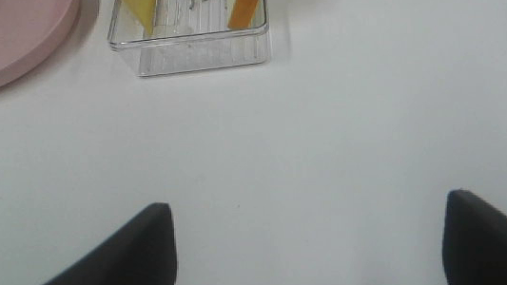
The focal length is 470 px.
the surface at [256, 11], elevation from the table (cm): 2.2
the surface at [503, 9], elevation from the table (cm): 0.0
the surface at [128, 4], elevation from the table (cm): 4.2
